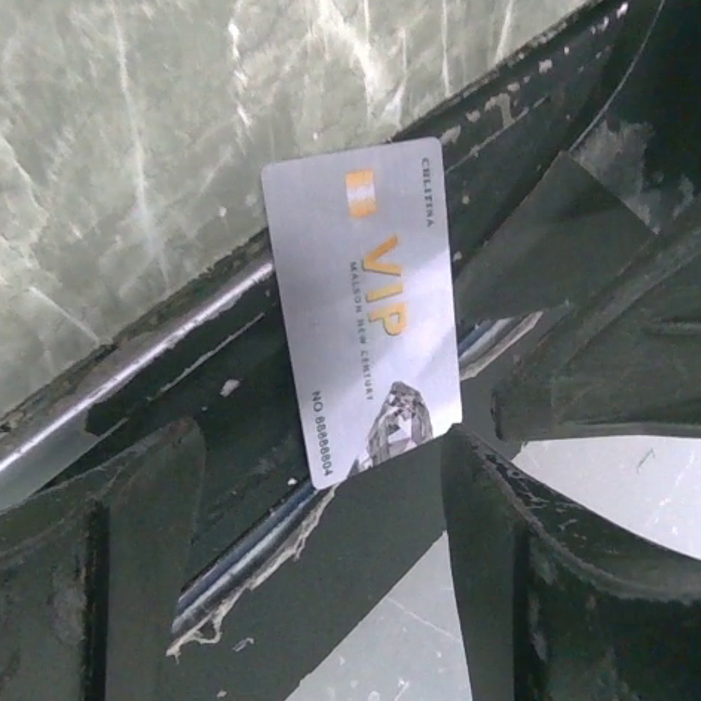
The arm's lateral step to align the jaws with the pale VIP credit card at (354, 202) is 8 millimeters right.
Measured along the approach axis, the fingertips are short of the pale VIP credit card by 50 millimeters.
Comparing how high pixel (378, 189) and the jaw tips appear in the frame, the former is higher.
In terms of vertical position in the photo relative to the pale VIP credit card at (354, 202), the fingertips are further down.
